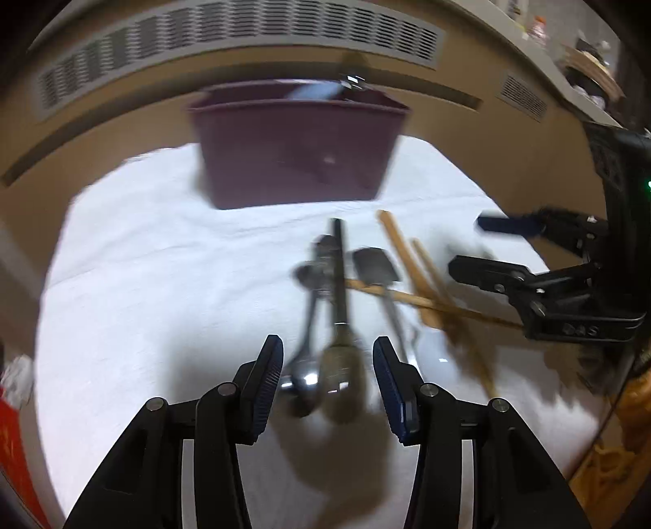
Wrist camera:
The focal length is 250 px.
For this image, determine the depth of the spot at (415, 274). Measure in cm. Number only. 19.9
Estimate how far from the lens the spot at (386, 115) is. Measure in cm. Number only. 17.2
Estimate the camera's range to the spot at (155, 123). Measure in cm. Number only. 22.0
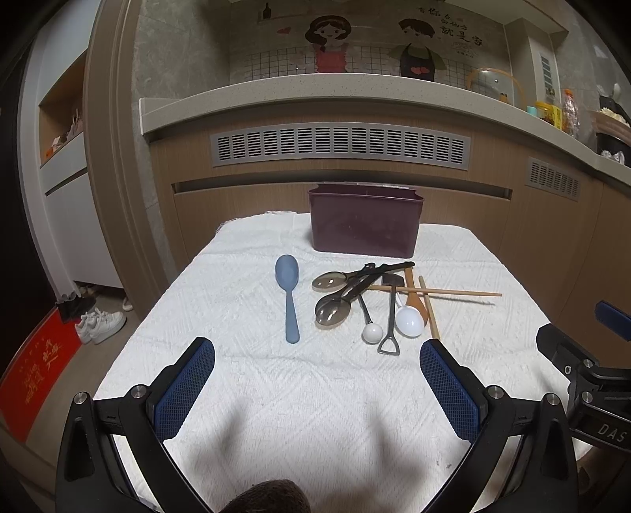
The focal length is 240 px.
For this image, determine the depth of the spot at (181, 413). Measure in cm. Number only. 6.9
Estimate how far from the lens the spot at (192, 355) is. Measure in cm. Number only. 8.7
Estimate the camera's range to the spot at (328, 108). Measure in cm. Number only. 42.4
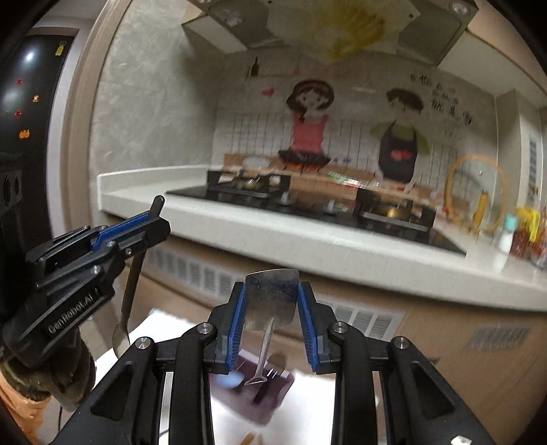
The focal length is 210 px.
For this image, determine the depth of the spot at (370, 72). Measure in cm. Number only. 61.4
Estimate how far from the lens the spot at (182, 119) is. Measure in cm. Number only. 70.7
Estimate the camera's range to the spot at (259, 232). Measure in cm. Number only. 31.3
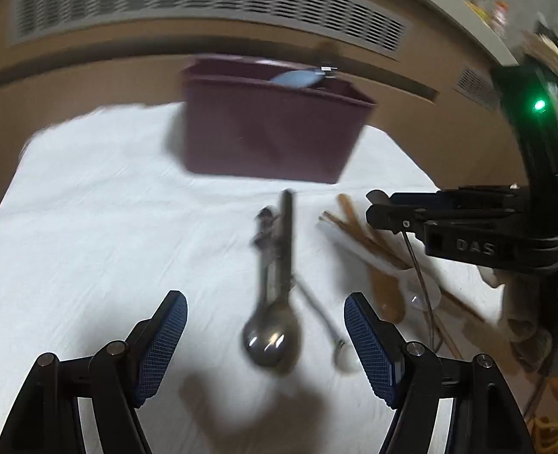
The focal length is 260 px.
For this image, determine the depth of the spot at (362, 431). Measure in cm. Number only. 12.5
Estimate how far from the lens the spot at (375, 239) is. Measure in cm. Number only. 24.4
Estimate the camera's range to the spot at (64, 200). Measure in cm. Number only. 18.4
